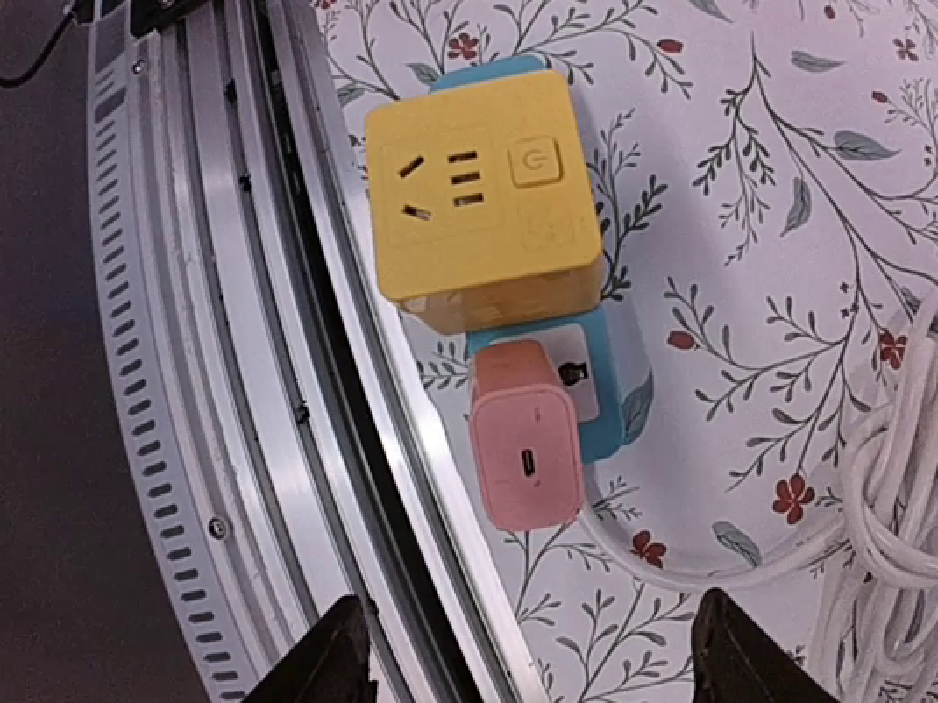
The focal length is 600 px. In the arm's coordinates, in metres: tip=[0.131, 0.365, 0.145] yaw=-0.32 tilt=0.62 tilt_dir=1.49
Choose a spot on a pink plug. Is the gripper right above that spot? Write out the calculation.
Pink plug: at (523, 416)
Where the gripper would land: (586, 507)
Error right in the image ~ -0.010 m
Error up in the image ~ 0.037 m
Image right, in the arm's axes = (cos(yaw), sin(yaw)) = (cos(-0.32), sin(-0.32)) = (0.949, -0.315)
Image up, in the arm's axes = (-sin(yaw), cos(yaw)) = (0.315, 0.949)
Move = error right * image right + error up * image up = -0.010 * (0.949, -0.315) + 0.037 * (0.315, 0.949) = (0.002, 0.038) m
Goal = tip + move = (0.131, 0.365) + (0.002, 0.038) = (0.133, 0.403) m
Distance to move = sqrt(0.002**2 + 0.038**2) = 0.038 m
Lined up (within 0.02 m)? 0.038 >= 0.02, so no
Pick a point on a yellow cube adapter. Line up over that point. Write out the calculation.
Yellow cube adapter: at (488, 239)
Where the gripper would land: (586, 507)
Error right in the image ~ -0.016 m
Error up in the image ~ 0.081 m
Image right, in the arm's axes = (cos(yaw), sin(yaw)) = (cos(-0.32), sin(-0.32)) = (0.949, -0.315)
Image up, in the arm's axes = (-sin(yaw), cos(yaw)) = (0.315, 0.949)
Move = error right * image right + error up * image up = -0.016 * (0.949, -0.315) + 0.081 * (0.315, 0.949) = (0.010, 0.082) m
Goal = tip + move = (0.131, 0.365) + (0.010, 0.082) = (0.141, 0.447) m
Distance to move = sqrt(0.010**2 + 0.082**2) = 0.083 m
Already lined up (within 0.02 m)? 0.083 >= 0.02, so no
